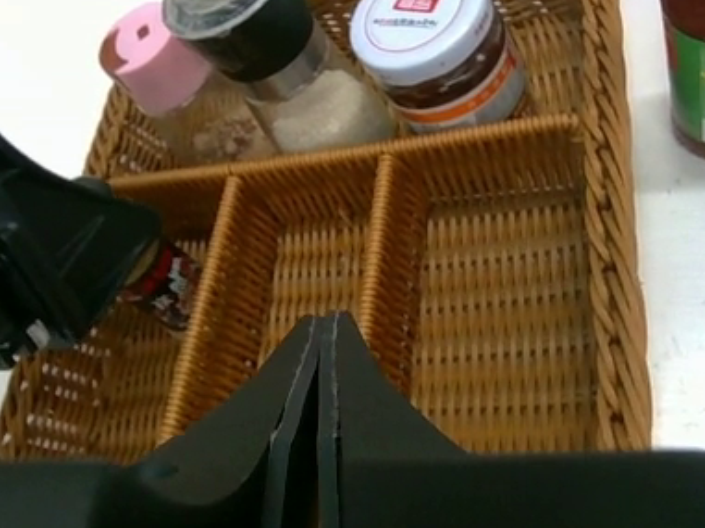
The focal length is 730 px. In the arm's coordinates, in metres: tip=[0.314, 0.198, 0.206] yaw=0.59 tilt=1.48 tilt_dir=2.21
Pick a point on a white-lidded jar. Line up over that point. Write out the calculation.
White-lidded jar: pixel (432, 37)
Spot straight below the gripper: (537, 519)
Gap right in the image ≈ 0.007 m (measured in the arm's xy plane; from this camera angle, the point appears left of the landing spot)
Gap up in the image ≈ 0.161 m
Image right, in the arm's axes = (cos(yaw), sin(yaw)) = (cos(0.59), sin(0.59)) = (0.831, 0.556)
Image up, in the arm's axes = (-sin(yaw), cos(yaw)) = (-0.556, 0.831)
Move = gap right × image right + gap up × image up = 0.007 × (0.831, 0.556) + 0.161 × (-0.556, 0.831) = (-0.084, 0.138) m
New position = tip + move = (0.314, 0.198) + (-0.084, 0.138) = (0.230, 0.336) m
Length of the move = √((-0.084)² + 0.138²) = 0.162 m
Already lined up (within 0.02 m)? 0.162 ≥ 0.02, so no
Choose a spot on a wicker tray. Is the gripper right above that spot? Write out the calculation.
Wicker tray: pixel (478, 247)
Spot straight below the gripper: (537, 519)
Gap right in the image ≈ -0.008 m
Gap up in the image ≈ 0.122 m
Image right, in the arm's axes = (cos(yaw), sin(yaw)) = (cos(0.59), sin(0.59)) = (0.831, 0.556)
Image up, in the arm's axes = (-sin(yaw), cos(yaw)) = (-0.556, 0.831)
Move = gap right × image right + gap up × image up = -0.008 × (0.831, 0.556) + 0.122 × (-0.556, 0.831) = (-0.074, 0.097) m
New position = tip + move = (0.314, 0.198) + (-0.074, 0.097) = (0.240, 0.295) m
Length of the move = √((-0.074)² + 0.097²) = 0.122 m
Lined up (within 0.02 m)? 0.122 ≥ 0.02, so no
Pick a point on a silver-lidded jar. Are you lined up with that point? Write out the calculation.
Silver-lidded jar: pixel (234, 4)
Spot straight below the gripper: (537, 519)
Gap right in the image ≈ -0.063 m
Gap up in the image ≈ 0.176 m
Image right, in the arm's axes = (cos(yaw), sin(yaw)) = (cos(0.59), sin(0.59)) = (0.831, 0.556)
Image up, in the arm's axes = (-sin(yaw), cos(yaw)) = (-0.556, 0.831)
Move = gap right × image right + gap up × image up = -0.063 × (0.831, 0.556) + 0.176 × (-0.556, 0.831) = (-0.150, 0.111) m
New position = tip + move = (0.314, 0.198) + (-0.150, 0.111) = (0.164, 0.309) m
Length of the move = √((-0.150)² + 0.111²) = 0.187 m
Lined up (within 0.02 m)? 0.187 ≥ 0.02, so no
